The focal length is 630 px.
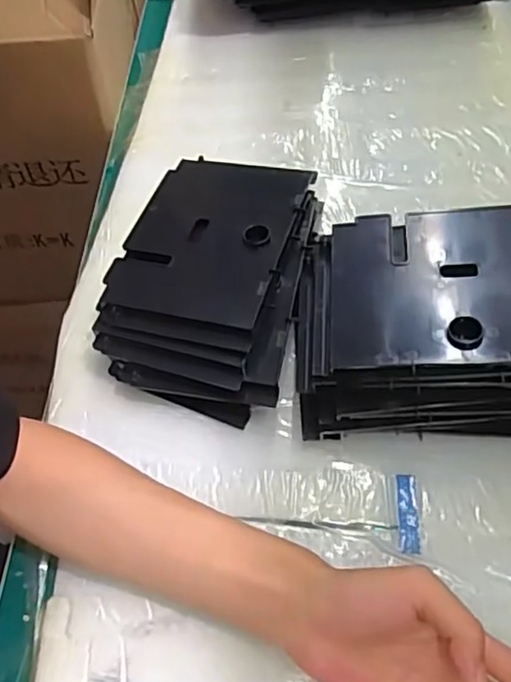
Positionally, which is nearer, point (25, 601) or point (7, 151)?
point (25, 601)

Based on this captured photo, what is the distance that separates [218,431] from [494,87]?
0.440 meters

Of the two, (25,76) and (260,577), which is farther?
(25,76)

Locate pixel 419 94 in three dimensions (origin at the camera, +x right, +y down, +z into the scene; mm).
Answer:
(165, -248, 629)

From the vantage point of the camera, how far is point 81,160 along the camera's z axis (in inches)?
26.81

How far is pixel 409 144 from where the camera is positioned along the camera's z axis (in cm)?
59.4

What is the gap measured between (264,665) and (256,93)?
0.516m

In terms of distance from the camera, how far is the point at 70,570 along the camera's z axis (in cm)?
42.1

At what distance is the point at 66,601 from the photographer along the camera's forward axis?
409 millimetres

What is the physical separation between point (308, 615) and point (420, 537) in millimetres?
101

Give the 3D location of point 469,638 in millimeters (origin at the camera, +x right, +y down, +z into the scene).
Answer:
(103, 143, 323)

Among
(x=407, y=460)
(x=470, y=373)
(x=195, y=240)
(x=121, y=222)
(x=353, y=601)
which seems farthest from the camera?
(x=121, y=222)

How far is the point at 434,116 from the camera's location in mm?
608

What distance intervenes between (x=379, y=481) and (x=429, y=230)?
0.573ft

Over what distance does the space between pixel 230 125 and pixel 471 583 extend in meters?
0.450

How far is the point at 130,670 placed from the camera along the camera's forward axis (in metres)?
0.387

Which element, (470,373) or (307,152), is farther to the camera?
(307,152)

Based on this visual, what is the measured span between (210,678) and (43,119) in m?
0.538

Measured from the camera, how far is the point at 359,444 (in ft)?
1.469

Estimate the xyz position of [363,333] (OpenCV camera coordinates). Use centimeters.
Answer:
(7.0, -0.6, 41.3)

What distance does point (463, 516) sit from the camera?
0.417 m

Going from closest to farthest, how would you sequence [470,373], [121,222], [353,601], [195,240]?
[353,601] → [470,373] → [195,240] → [121,222]

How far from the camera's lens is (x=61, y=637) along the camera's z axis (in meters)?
0.398
